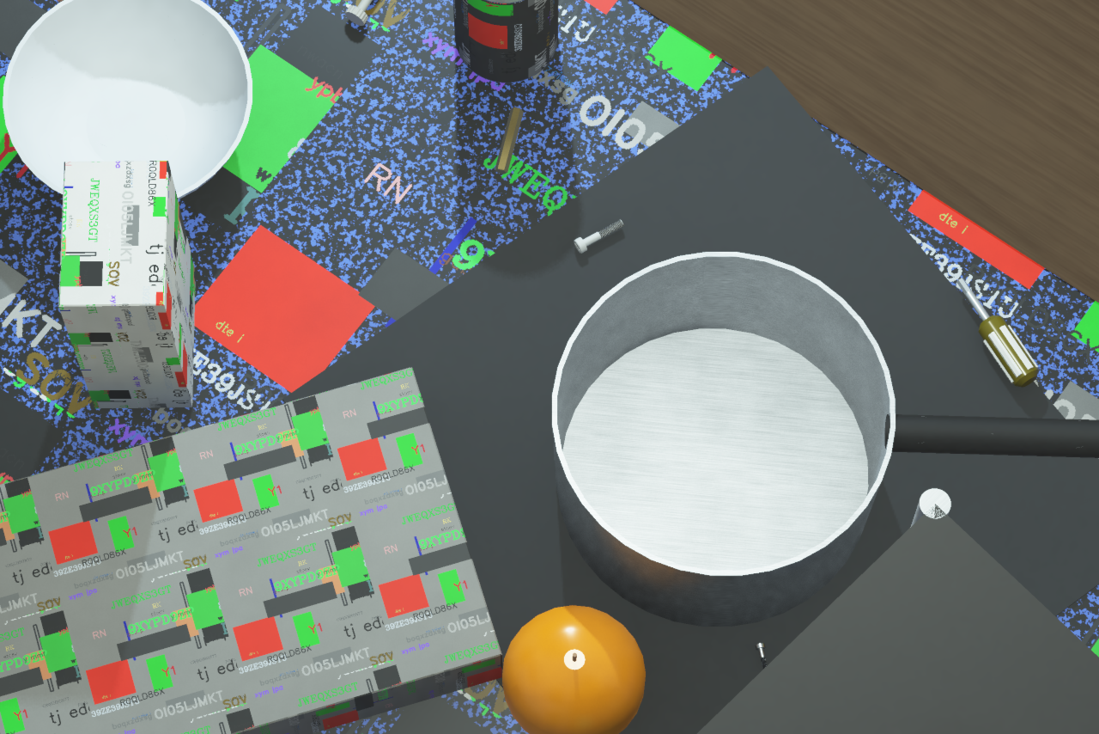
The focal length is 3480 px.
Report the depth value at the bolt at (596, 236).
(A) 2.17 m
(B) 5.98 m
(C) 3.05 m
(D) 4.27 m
(A) 2.17 m
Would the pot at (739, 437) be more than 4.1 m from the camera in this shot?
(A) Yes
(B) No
(B) No
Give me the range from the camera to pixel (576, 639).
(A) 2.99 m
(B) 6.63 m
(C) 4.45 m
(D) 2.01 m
(D) 2.01 m
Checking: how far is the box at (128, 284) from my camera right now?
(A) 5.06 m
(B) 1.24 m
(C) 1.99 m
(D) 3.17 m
(C) 1.99 m
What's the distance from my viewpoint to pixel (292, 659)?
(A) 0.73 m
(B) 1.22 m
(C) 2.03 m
(C) 2.03 m
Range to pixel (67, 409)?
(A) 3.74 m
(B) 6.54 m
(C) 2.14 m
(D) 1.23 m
(C) 2.14 m
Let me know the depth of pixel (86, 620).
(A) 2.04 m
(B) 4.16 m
(A) 2.04 m
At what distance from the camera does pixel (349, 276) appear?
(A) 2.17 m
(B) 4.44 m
(A) 2.17 m
